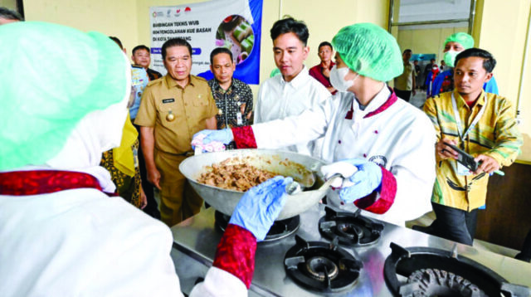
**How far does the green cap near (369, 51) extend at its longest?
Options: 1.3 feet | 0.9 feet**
0.9 feet

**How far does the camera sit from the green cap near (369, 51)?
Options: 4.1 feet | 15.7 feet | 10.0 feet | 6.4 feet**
4.1 feet

